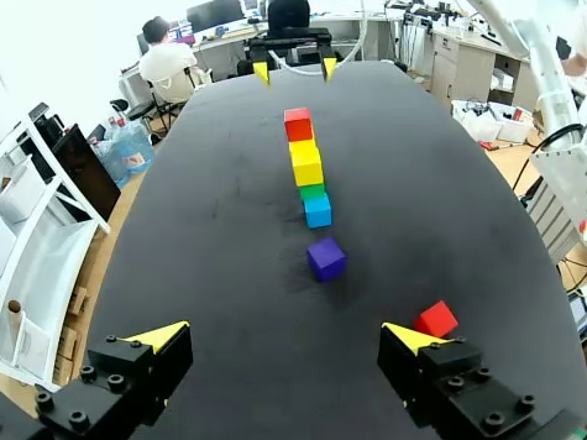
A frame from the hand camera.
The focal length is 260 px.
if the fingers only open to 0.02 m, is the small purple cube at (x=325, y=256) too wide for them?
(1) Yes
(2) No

(1) Yes

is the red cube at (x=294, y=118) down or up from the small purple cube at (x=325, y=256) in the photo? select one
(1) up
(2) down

(1) up

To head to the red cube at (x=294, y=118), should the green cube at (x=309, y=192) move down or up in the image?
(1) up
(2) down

(1) up

